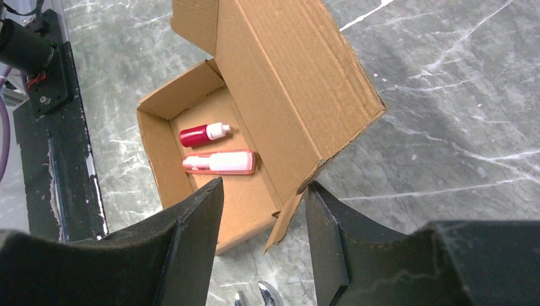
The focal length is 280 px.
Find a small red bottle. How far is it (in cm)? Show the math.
Pixel: (201, 134)
Opposite edges: (180, 140), (229, 127)
Size in pixels = sqrt((229 - 180)**2 + (140 - 127)**2) = 51 px
True size ~ 5.9 cm
Depth = focal length * true size / size in pixels = 280 * 5.9 / 51 = 32.4 cm
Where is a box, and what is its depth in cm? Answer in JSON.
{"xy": [284, 86], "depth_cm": 16.8}
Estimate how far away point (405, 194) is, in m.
0.252
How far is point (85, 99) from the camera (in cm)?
40.6
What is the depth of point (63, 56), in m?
0.438
